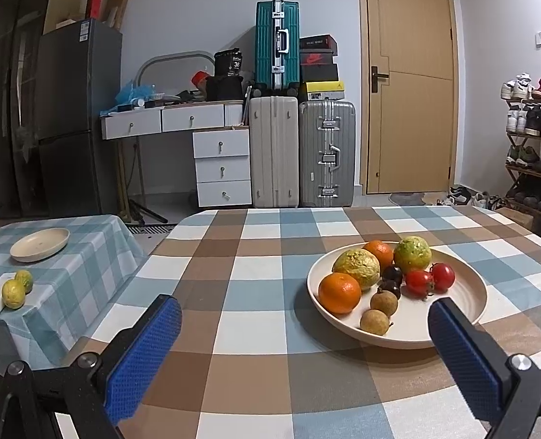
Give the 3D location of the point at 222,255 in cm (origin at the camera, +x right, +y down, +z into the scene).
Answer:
(-7.1, 5.2, 42.8)

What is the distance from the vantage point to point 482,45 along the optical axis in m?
1.69

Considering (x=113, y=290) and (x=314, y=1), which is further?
(x=314, y=1)

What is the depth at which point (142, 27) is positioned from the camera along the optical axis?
6.089 feet

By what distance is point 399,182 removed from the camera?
2.42 m

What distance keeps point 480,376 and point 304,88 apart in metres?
1.93

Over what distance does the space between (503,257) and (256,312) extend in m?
0.37

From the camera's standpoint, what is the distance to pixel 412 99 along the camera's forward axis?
7.091ft

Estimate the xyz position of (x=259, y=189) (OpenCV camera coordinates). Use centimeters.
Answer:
(-6.9, -19.0, 185.7)

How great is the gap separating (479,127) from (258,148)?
190.5 cm

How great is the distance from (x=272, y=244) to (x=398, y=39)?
7.885 feet

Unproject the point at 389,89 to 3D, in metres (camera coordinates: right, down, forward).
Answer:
(0.959, -1.074, 2.130)

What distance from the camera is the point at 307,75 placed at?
1.76m

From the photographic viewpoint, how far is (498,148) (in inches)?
70.20

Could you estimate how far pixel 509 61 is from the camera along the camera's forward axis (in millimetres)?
1439

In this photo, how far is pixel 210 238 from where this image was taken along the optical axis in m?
0.49

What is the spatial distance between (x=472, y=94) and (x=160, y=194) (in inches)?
110.97

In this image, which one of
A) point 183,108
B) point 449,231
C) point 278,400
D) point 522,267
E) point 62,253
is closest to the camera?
point 278,400

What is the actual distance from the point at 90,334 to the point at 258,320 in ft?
0.59

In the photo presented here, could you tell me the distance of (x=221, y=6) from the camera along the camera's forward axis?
1.85 meters

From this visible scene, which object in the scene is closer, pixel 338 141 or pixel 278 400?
pixel 278 400

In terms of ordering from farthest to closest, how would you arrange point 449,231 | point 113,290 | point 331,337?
point 113,290, point 449,231, point 331,337

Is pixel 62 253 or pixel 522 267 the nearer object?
pixel 522 267
